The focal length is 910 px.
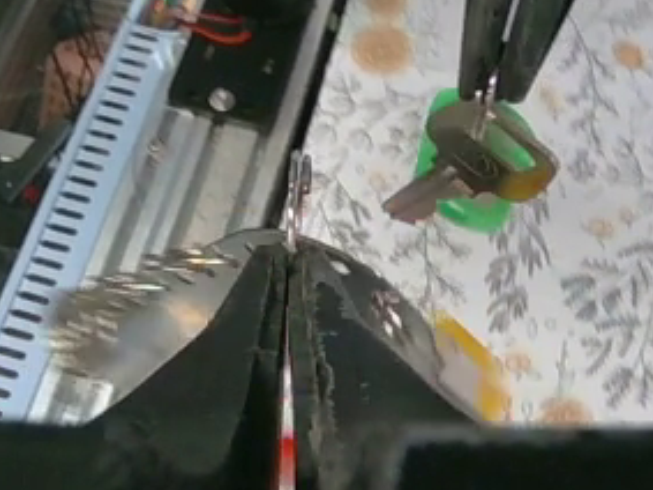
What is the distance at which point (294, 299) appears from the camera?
0.122 metres

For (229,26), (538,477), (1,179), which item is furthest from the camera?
(229,26)

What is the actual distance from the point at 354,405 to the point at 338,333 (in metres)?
0.021

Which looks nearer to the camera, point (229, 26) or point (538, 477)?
point (538, 477)

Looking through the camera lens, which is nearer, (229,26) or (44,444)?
(44,444)

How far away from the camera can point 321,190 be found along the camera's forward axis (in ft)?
1.787

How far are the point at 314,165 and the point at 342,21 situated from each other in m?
0.109

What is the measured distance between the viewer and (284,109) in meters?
0.565

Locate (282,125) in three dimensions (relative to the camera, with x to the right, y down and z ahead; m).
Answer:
(-0.028, -0.075, 0.561)

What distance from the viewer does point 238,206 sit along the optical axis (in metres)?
0.538

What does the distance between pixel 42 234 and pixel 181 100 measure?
0.118 m

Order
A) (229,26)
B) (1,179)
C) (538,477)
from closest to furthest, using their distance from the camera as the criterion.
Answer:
(538,477), (1,179), (229,26)

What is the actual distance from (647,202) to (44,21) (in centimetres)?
40.0

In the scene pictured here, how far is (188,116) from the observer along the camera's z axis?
559 mm

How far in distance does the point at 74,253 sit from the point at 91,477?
508 millimetres

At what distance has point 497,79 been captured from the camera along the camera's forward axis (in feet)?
0.494

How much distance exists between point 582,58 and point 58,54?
0.342m

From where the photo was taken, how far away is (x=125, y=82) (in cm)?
56.7

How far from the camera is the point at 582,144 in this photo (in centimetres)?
56.3

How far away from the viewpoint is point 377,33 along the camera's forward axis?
0.588 metres

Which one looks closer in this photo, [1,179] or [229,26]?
[1,179]

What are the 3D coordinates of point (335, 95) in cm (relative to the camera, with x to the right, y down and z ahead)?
(0.5, -9.5, 56.9)

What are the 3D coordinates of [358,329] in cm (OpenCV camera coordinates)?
(0.4, 1.0, 10.9)
